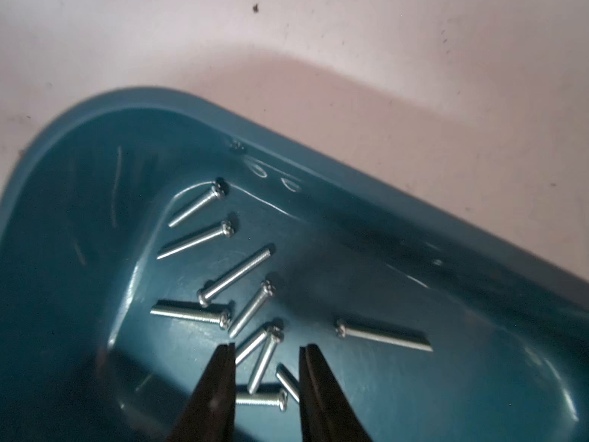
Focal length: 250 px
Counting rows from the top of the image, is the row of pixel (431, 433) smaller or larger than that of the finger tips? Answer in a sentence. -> The row number is larger for pixel (431, 433).
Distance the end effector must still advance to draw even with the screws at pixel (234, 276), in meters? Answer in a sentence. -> The axial distance from the jaws to the screws at pixel (234, 276) is 0.038 meters.
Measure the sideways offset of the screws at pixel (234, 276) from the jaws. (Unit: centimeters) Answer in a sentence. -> The side-to-side move that centers the gripper on the screws at pixel (234, 276) is 2.0 centimeters to the left.
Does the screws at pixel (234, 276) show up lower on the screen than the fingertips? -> No.
